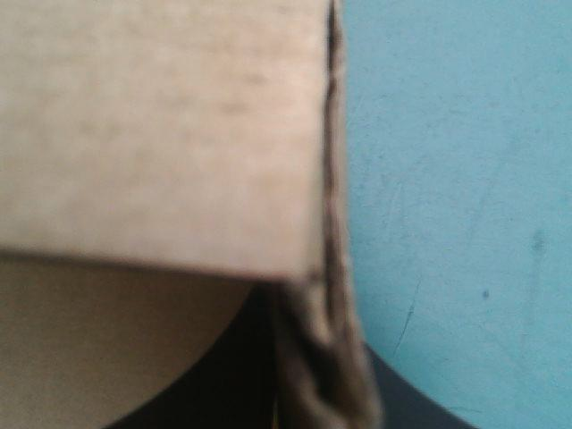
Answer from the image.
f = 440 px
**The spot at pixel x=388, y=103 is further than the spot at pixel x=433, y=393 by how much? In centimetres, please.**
around 3.5 centimeters

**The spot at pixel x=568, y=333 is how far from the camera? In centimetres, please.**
around 20.9 centimeters

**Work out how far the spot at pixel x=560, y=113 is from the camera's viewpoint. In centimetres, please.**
around 23.2 centimeters

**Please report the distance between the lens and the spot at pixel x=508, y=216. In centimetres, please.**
around 22.2 centimeters

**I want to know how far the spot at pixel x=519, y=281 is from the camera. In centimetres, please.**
around 21.5 centimeters

